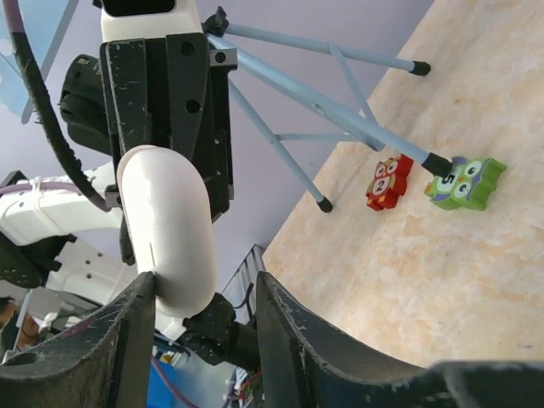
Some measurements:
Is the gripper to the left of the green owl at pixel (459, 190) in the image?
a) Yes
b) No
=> a)
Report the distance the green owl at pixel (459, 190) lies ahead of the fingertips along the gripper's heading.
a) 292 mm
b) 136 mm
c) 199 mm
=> c)
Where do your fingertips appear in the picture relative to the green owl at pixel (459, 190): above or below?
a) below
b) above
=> a)
